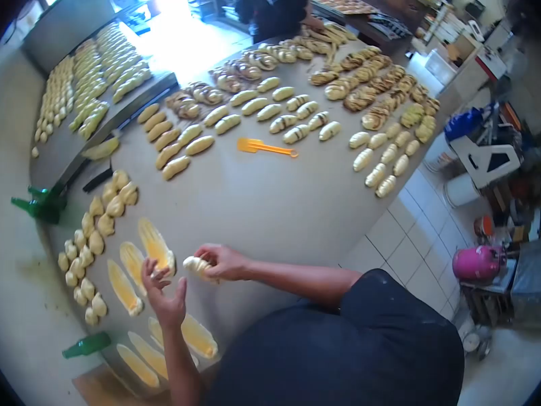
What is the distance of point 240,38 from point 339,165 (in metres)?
3.566

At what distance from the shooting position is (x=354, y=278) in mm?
361

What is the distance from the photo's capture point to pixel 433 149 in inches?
54.04

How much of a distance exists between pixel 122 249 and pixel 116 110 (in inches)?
20.94

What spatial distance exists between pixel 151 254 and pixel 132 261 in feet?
0.258

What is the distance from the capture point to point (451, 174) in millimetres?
1411

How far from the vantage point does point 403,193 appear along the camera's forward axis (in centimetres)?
149.0

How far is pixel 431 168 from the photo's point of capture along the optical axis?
1.448 meters

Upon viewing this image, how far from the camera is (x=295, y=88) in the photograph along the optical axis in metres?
0.760

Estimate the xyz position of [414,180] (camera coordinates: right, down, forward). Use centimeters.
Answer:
(126.5, -20.1, 150.4)

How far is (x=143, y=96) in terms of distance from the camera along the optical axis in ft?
2.125

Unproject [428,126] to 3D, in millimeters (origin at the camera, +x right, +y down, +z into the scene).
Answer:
(676, -333, 654)

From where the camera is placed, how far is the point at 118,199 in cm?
55.8

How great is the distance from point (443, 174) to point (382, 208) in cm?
152.7

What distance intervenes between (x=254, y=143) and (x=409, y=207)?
4.862 ft

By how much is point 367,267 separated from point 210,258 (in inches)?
52.80

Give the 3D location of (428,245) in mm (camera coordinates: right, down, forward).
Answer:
(1362, 368, 1388)

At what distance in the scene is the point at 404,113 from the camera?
0.676m
